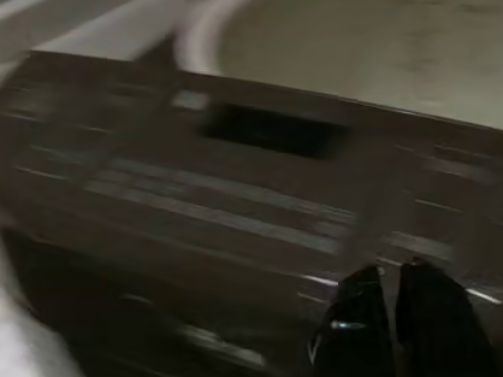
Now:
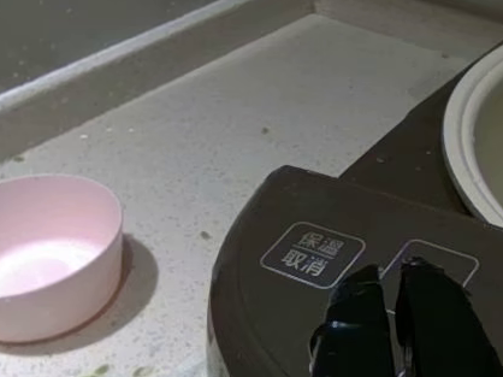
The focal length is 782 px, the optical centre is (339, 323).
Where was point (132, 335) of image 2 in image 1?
out of view
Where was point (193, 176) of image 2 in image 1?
hidden
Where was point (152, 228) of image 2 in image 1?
out of view
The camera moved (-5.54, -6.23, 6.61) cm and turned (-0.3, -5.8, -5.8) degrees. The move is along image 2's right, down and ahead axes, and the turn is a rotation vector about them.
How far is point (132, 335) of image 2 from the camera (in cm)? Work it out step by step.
Same point in image 1: out of view, so can't triangulate
Estimated depth ≈ 44.5 cm
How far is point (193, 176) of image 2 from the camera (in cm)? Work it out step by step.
Same point in image 1: hidden, so can't triangulate
Estimated depth ≈ 56.8 cm
